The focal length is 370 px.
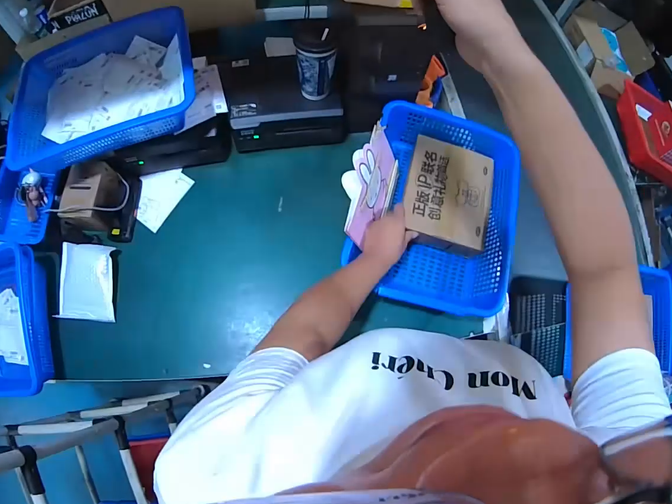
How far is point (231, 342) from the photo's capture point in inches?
28.38

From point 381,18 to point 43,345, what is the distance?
3.096 feet

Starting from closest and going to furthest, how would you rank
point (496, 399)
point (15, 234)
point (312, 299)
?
point (496, 399), point (312, 299), point (15, 234)

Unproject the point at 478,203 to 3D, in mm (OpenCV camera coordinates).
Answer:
(309, -103, 750)

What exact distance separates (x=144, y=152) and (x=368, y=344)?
687 millimetres

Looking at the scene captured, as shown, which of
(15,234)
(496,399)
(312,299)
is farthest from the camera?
(15,234)

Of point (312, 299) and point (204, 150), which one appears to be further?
point (204, 150)

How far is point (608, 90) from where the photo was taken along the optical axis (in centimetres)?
93.9

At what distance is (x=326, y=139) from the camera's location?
0.826 meters

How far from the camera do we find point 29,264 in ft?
1.965

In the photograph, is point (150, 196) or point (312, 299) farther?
point (150, 196)

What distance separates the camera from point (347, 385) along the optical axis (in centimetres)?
27.2

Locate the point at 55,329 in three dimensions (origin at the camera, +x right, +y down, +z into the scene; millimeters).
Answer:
(-657, 188, 667)

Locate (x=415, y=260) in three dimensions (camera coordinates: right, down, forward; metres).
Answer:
(0.170, 0.017, 0.773)

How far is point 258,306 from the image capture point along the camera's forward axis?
76.4 cm

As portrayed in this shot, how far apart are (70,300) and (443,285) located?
847 millimetres

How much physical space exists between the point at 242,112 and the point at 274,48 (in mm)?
302

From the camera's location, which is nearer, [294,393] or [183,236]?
[294,393]

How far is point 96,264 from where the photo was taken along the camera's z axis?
0.707 metres

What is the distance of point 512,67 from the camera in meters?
0.236

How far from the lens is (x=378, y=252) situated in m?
0.645

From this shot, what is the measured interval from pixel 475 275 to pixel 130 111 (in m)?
0.799

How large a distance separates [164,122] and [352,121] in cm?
41.0
